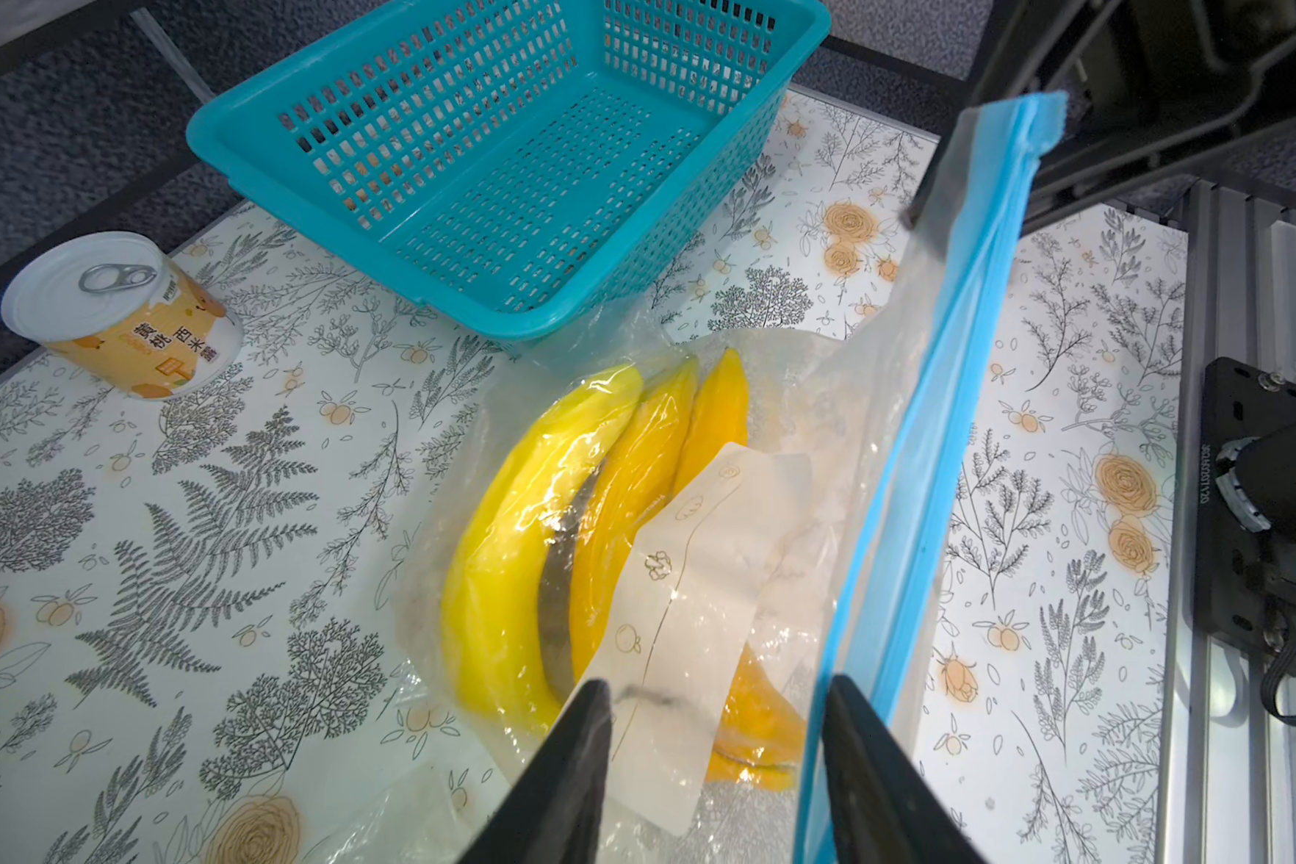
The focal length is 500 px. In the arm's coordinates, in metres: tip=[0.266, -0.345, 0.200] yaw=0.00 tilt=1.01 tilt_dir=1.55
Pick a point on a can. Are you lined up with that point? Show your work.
Can: pixel (137, 329)
Where the gripper would land if lowered vertically: (699, 722)
Gap right in the image ~ -0.320 m
Gap up in the image ~ 0.178 m
Image right, in the arm's axes = (cos(yaw), sin(yaw)) = (cos(0.00), sin(0.00)) = (1.000, 0.000)
Image up, in the arm's axes = (-sin(yaw), cos(yaw)) = (0.000, 1.000)
Move = gap right * image right + gap up * image up = -0.320 * (1.000, 0.000) + 0.178 * (0.000, 1.000) = (-0.320, 0.178) m
New position = tip + move = (0.266, -0.345) + (-0.320, 0.178) = (-0.054, -0.167) m
Distance to move = sqrt((-0.320)**2 + 0.178**2) = 0.366 m
Lined up (within 0.02 m)? 0.366 >= 0.02, so no
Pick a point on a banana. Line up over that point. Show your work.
Banana: pixel (494, 574)
Where the gripper would land if lowered vertically: (699, 722)
Gap right in the image ~ -0.086 m
Gap up in the image ~ 0.047 m
Image right, in the arm's axes = (cos(yaw), sin(yaw)) = (cos(0.00), sin(0.00)) = (1.000, 0.000)
Image up, in the arm's axes = (-sin(yaw), cos(yaw)) = (0.000, 1.000)
Move = gap right * image right + gap up * image up = -0.086 * (1.000, 0.000) + 0.047 * (0.000, 1.000) = (-0.086, 0.047) m
New position = tip + move = (0.266, -0.345) + (-0.086, 0.047) = (0.180, -0.298) m
Distance to move = sqrt((-0.086)**2 + 0.047**2) = 0.098 m
Lined up to begin with (within 0.02 m)? 0.098 >= 0.02, so no
